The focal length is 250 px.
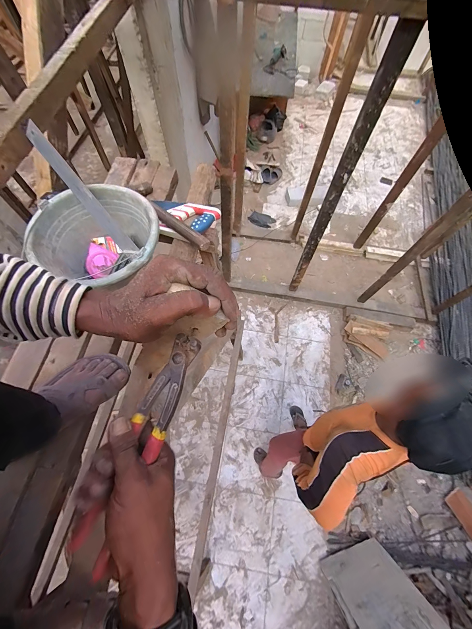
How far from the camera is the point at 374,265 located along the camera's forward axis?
7.858ft

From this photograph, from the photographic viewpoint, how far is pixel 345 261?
2431 millimetres

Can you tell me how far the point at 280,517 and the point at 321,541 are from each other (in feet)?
0.890

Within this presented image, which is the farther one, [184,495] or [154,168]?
[184,495]

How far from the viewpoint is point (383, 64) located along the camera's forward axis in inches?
34.53

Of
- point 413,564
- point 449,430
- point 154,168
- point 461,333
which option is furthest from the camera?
point 461,333

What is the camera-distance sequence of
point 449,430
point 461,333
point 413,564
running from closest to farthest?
point 449,430, point 413,564, point 461,333

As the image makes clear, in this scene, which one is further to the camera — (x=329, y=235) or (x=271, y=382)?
(x=329, y=235)

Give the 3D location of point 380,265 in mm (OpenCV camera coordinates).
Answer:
(1358, -456, 2386)

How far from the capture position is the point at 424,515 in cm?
167.1

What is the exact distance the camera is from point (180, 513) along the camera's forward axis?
5.266ft

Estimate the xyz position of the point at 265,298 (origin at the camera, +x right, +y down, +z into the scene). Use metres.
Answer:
(0.267, -0.140, 2.263)

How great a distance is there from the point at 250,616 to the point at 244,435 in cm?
91.4

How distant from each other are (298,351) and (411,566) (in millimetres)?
1435

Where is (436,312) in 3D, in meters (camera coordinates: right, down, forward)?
(1.644, -0.018, 2.092)

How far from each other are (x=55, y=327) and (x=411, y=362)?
2522 mm

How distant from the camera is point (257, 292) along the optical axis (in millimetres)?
2281

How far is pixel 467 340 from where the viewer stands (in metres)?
2.104

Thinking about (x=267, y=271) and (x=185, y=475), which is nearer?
(x=185, y=475)

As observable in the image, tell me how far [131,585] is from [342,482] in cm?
71.1

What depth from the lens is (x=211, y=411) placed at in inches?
73.99

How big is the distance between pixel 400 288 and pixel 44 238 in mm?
2617

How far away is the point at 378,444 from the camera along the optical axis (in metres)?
0.716
